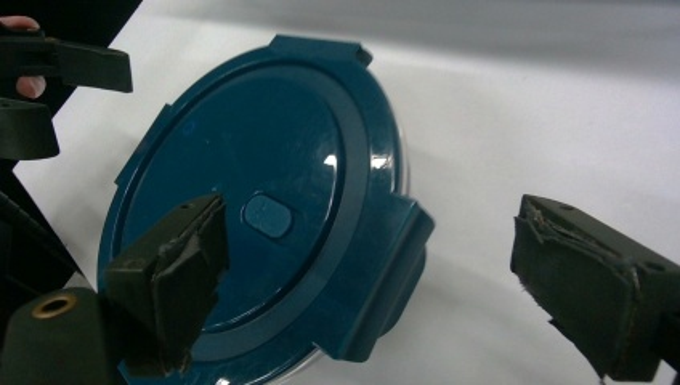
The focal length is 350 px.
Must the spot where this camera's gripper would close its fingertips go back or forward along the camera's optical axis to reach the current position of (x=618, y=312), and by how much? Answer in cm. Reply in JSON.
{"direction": "back", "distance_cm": 5.1}

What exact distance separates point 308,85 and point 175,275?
0.094 m

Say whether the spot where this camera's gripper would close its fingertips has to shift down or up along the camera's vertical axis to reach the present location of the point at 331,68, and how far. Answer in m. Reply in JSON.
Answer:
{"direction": "up", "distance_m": 0.054}

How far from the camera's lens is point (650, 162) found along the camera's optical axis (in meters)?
0.140

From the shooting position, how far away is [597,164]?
0.148 metres

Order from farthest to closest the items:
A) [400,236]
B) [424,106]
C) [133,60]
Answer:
[133,60] → [424,106] → [400,236]

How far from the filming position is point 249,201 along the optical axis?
127mm

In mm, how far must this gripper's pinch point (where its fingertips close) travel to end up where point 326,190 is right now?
15

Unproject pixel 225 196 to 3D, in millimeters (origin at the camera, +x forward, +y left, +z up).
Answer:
(132, 43, -2)

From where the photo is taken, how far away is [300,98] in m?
0.136

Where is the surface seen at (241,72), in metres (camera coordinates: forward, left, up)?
(0.160, 0.045, 0.055)

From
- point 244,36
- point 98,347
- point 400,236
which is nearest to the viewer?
point 98,347

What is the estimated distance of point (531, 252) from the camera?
8.2cm

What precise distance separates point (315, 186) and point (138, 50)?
37.0 centimetres

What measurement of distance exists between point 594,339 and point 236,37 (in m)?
0.323

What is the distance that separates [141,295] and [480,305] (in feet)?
0.437

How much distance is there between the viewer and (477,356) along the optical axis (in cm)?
14.2

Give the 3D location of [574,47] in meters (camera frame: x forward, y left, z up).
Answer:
(0.171, -0.117, 0.072)

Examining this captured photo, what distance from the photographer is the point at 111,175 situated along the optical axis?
310 mm

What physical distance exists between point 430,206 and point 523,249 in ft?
0.295

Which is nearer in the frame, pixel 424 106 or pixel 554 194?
pixel 554 194

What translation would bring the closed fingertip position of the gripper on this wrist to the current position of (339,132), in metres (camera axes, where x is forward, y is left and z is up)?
(0.009, 0.009, 0.027)

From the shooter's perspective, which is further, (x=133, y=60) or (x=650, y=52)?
(x=133, y=60)

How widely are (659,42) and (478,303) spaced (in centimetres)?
14.2

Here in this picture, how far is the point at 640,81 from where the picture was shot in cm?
15.3

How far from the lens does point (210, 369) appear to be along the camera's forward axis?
0.110 meters

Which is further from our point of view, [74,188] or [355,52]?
[74,188]
